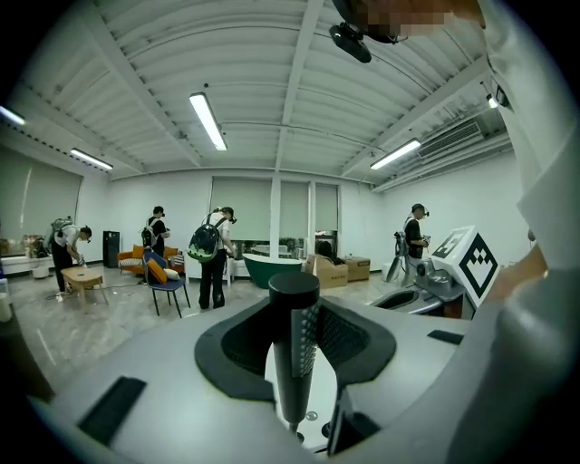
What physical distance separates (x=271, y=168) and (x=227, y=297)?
288.8cm

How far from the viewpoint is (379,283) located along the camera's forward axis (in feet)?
9.398

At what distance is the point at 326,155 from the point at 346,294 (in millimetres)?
2942

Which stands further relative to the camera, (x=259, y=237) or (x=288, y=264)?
(x=259, y=237)

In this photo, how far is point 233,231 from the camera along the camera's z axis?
3.215m

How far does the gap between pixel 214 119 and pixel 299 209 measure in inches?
103.80

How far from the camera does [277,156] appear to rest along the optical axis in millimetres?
2552

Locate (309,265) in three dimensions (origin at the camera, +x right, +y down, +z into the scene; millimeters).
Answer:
(385, 707, 2916)

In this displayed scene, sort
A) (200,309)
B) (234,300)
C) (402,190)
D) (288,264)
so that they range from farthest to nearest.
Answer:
1. (402,190)
2. (288,264)
3. (234,300)
4. (200,309)

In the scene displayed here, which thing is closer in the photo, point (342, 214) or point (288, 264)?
point (288, 264)

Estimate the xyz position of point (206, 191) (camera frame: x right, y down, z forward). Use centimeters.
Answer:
(-210.6, -101.0, 299.7)

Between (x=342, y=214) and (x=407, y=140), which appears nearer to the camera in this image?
(x=407, y=140)

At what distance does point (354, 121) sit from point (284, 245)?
9.664 feet

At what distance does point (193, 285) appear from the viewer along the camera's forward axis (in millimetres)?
2330

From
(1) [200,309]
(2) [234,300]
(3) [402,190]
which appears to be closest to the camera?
(1) [200,309]

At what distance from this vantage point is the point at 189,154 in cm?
217.6

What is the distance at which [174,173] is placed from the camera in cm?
276.8

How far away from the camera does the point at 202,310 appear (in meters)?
1.570

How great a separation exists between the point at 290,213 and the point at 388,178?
3.166 meters

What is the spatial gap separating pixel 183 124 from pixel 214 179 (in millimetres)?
1641

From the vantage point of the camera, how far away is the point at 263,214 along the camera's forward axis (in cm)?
334.8

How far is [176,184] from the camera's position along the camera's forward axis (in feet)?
9.157

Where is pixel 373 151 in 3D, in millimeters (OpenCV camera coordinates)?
(1526, -1506, 2119)
